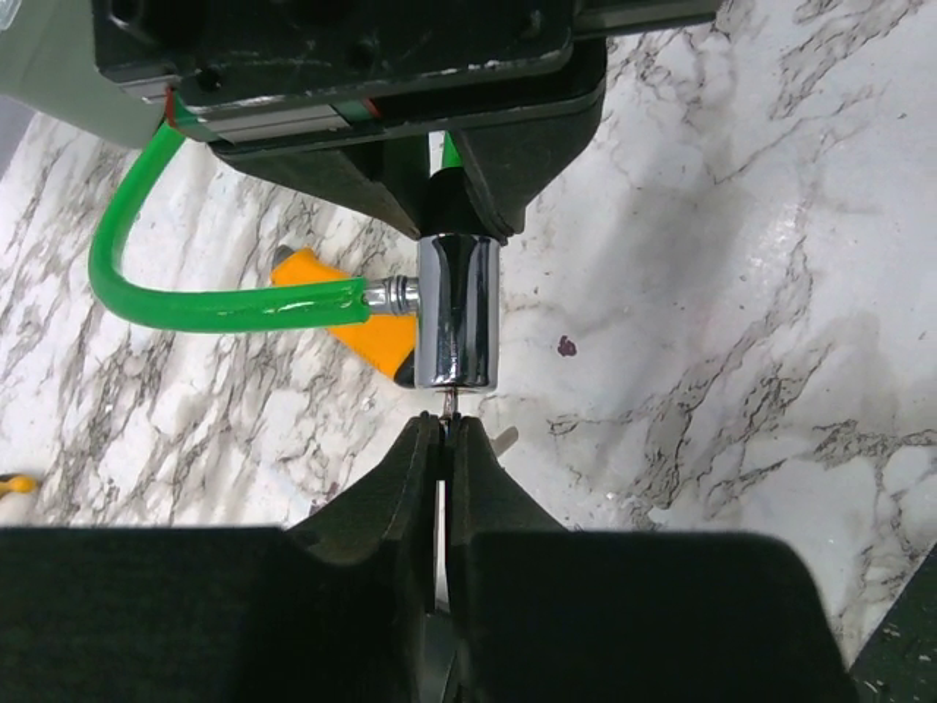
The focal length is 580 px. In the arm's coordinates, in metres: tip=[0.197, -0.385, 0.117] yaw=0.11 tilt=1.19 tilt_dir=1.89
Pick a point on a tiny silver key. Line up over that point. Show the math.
Tiny silver key: pixel (450, 400)
Where the gripper would land: (569, 460)
Error right in the image ≈ 0.001 m
Error up in the image ≈ 0.008 m
Image right, in the arm's axes = (cos(yaw), sin(yaw)) = (cos(0.11), sin(0.11)) = (0.994, 0.110)
Image up, in the arm's axes = (-sin(yaw), cos(yaw)) = (-0.110, 0.994)
Move = error right × image right + error up × image up = 0.001 × (0.994, 0.110) + 0.008 × (-0.110, 0.994) = (0.000, 0.008) m
Target = tip + move = (0.197, -0.385) + (0.000, 0.008) = (0.197, -0.377) m
Length of the move = √(0.000² + 0.008²) = 0.008 m
Lined up before the move (within 0.02 m)? 0.008 < 0.02, so yes
